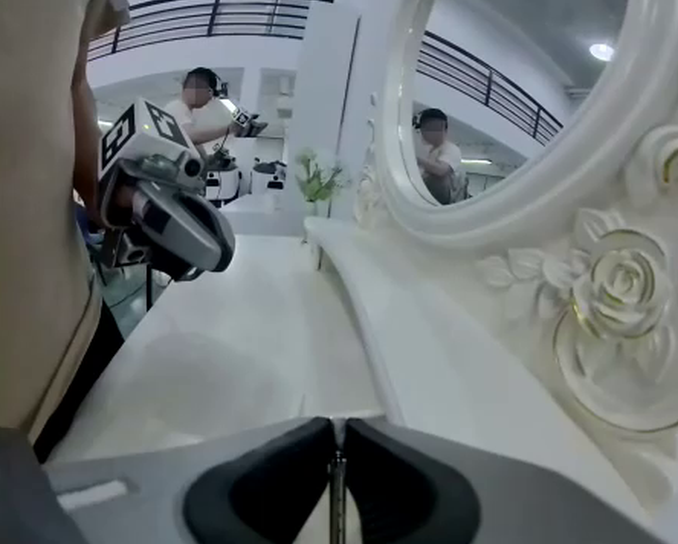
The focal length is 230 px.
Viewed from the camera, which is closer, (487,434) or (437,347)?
(487,434)

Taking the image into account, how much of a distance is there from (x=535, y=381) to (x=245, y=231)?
1347 mm

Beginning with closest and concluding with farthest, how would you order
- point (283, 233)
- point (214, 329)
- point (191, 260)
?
point (191, 260)
point (214, 329)
point (283, 233)

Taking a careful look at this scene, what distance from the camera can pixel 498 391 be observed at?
0.130m

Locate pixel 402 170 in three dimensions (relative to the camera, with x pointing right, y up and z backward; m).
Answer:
(0.118, 0.193, -0.416)

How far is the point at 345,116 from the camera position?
1.072m

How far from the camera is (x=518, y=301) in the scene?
0.570 feet

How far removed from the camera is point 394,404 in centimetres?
11.8

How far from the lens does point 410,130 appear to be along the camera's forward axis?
0.440m

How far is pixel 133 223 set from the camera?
0.191 m

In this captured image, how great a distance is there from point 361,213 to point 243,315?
1.239 feet

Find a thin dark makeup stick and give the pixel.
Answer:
(333,527)

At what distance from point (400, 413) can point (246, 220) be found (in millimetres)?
1301

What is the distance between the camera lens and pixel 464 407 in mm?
117

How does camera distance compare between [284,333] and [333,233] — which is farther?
[333,233]

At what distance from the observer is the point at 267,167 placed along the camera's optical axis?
2484 mm

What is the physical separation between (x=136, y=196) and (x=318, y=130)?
1.153 m

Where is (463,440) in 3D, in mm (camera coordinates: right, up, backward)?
(68, -89, -95)
